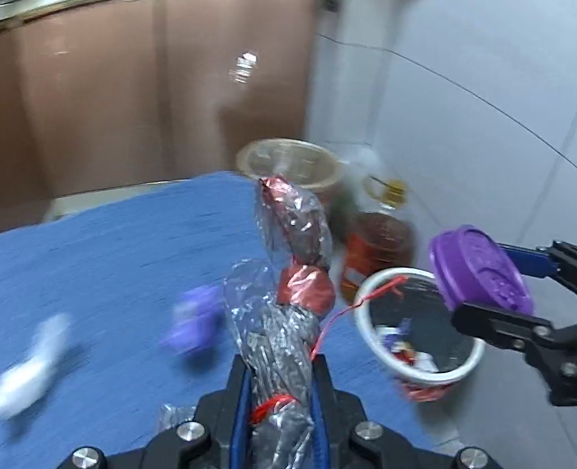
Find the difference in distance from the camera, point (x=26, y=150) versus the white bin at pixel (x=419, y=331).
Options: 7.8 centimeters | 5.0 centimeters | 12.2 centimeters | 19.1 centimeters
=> 12.2 centimeters
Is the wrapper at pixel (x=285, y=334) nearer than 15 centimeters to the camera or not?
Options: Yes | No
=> Yes
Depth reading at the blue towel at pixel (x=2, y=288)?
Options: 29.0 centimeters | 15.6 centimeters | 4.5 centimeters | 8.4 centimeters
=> 29.0 centimeters
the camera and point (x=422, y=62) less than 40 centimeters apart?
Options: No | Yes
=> No
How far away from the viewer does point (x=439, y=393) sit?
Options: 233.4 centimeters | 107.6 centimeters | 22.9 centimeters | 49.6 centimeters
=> 49.6 centimeters
